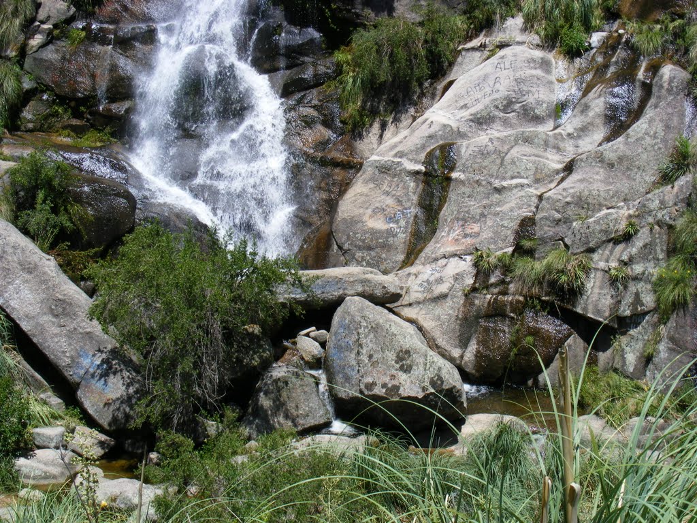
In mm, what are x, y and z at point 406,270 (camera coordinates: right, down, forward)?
(940, 148, 9914)

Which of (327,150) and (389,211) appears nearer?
(389,211)

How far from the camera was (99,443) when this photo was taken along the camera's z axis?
7.24 m

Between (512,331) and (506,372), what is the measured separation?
0.71 meters

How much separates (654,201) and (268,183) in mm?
6990

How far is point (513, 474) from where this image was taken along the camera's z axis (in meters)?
4.07

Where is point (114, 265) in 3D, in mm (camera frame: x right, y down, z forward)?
(-2950, 56, 7719)

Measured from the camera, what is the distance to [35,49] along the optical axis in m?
13.6

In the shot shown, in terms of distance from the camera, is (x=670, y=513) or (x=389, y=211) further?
(x=389, y=211)

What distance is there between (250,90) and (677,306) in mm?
9775

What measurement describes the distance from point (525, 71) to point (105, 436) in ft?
30.1

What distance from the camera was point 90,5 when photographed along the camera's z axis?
14.4 metres

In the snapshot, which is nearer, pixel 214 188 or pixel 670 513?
pixel 670 513

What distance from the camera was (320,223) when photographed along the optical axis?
11.6 meters

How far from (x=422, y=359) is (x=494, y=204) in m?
3.57

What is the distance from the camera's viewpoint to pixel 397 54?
41.7 feet

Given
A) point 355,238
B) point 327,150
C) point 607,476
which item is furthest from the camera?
point 327,150

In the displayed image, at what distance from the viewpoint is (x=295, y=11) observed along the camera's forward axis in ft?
48.3

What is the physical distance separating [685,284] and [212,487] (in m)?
6.24

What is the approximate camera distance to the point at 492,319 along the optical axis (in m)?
8.84

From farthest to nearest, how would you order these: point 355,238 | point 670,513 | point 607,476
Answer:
point 355,238
point 607,476
point 670,513

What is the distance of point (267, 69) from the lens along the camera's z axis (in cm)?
1421

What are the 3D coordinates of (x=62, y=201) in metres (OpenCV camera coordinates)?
(-4.49, -0.94, 9.62)
